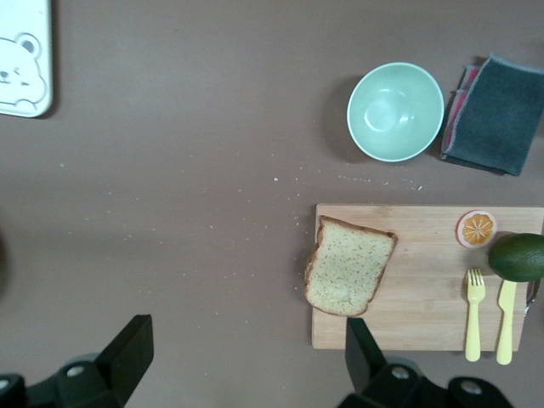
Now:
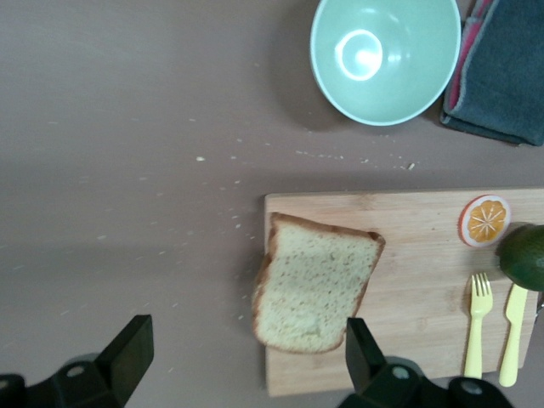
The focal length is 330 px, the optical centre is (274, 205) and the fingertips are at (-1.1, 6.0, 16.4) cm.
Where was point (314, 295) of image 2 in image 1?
[346, 273]
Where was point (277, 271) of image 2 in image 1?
[322, 254]
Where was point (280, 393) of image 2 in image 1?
[321, 346]
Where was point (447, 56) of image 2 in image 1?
[436, 118]
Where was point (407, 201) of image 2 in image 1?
[415, 211]
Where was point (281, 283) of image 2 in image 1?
[325, 262]
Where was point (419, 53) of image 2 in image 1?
[419, 116]
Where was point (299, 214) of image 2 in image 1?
[338, 217]
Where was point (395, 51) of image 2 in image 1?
[404, 114]
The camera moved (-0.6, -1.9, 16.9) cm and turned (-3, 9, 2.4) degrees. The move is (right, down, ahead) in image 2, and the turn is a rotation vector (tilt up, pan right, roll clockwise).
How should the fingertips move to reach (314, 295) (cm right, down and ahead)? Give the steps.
Match in image 1: (346, 273)
Lens distortion: small
Without the rotation = (346, 273) rotated by (3, -9, -2.4) degrees = (295, 252)
Parallax in y = 252 − 295 = -43 px
Pixels from centre = 252 − 205 = 47 px
Depth = (focal length × move down − pixels from centre × move ahead) ÷ parallax = (330 × (-1.9) − 47 × 16.9) ÷ (-43) = (-627 − 794.3) ÷ (-43) = -1421.3 ÷ (-43) = 33.1 cm
Right of the camera = (x − centre x) × depth ÷ focal length = (314 − 274) × 33.1 ÷ 330 = 4.0 cm
Down from the camera = (y − centre y) × depth ÷ focal length = (295 − 205) × 33.1 ÷ 330 = 9.0 cm
From the fingertips = (right, down, depth) − fingertips = (4.0, 9.0, 33.1) − (-1.1, 6.0, 16.4) = (5.1, 3.0, 16.7) cm
Between the fingers? no
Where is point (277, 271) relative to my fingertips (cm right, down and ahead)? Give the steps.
Match in image 1: (322, 254)
Lens distortion: small
Without the rotation = (322, 254) rotated by (3, -9, -2.4) degrees = (271, 235)
Parallax in y = 235 − 271 = -36 px
Pixels from centre = 235 − 205 = 30 px
Depth = (focal length × move down − pixels from centre × move ahead) ÷ parallax = (330 × (-1.9) − 30 × 16.9) ÷ (-36) = (-627 − 507) ÷ (-36) = -1134 ÷ (-36) = 31.5 cm
Right of the camera = (x − centre x) × depth ÷ focal length = (277 − 274) × 31.5 ÷ 330 = 0.3 cm
Down from the camera = (y − centre y) × depth ÷ focal length = (271 − 205) × 31.5 ÷ 330 = 6.3 cm
From the fingertips = (right, down, depth) − fingertips = (0.3, 6.3, 31.5) − (-1.1, 6.0, 16.4) = (1.4, 0.3, 15.1) cm
Between the fingers? no
